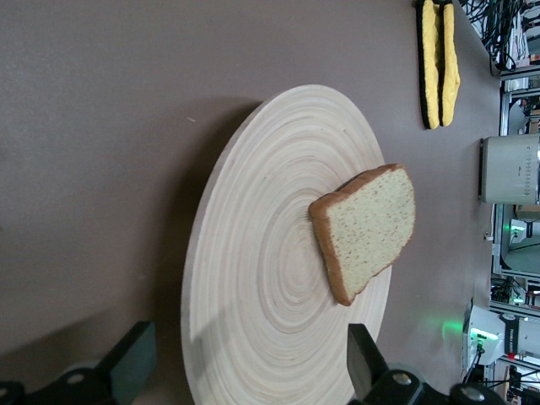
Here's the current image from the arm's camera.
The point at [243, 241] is 2 centimeters above the work surface.
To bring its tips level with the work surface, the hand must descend 7 centimeters.
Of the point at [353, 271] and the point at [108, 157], the point at [108, 157] is lower.
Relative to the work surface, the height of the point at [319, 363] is 2 centimeters.
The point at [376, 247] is 4 centimeters above the work surface.
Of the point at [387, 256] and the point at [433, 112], the point at [433, 112] is lower.
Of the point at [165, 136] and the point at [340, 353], the point at [340, 353] is higher.
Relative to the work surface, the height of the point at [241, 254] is 2 centimeters.
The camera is 18 centimeters above the work surface.
